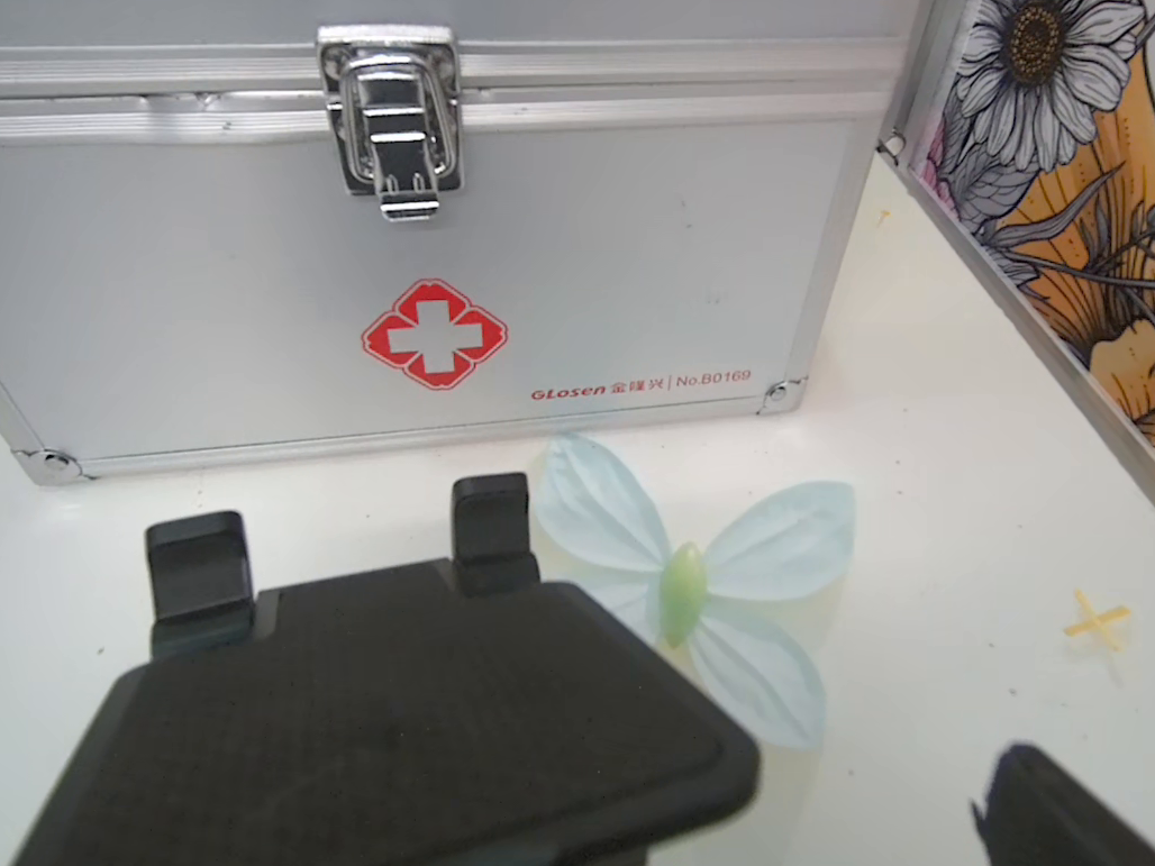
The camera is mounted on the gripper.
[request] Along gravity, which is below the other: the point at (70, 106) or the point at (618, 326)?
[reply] The point at (618, 326)
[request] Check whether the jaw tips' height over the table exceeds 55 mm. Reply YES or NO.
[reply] YES
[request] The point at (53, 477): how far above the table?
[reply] 0 mm
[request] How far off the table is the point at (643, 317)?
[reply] 45 mm
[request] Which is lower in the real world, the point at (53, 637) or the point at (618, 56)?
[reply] The point at (53, 637)
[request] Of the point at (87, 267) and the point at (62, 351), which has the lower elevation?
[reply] The point at (62, 351)
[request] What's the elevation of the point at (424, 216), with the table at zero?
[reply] 86 mm
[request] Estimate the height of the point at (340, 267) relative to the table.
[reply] 71 mm
